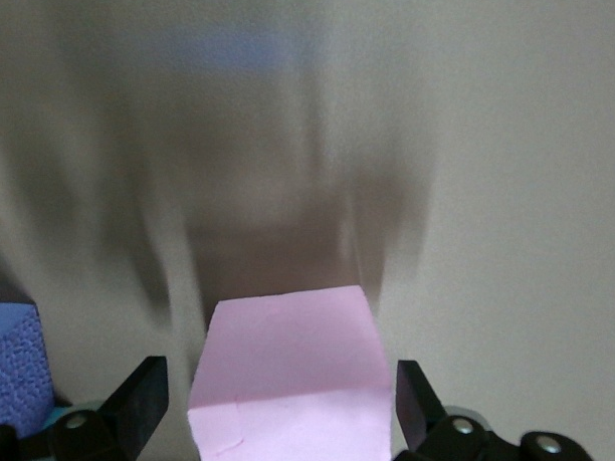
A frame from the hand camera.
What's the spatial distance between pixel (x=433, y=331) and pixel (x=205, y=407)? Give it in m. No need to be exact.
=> It comes to 0.11 meters.
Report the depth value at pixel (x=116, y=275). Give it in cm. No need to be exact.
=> Maybe 16 centimeters.
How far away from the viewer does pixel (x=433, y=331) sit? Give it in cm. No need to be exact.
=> Estimated at 18 centimeters.
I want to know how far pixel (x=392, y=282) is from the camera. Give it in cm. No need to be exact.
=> Roughly 17 centimeters.
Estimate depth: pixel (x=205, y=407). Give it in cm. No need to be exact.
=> Roughly 11 centimeters from the viewpoint.
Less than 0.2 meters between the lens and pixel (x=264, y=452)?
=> Yep.
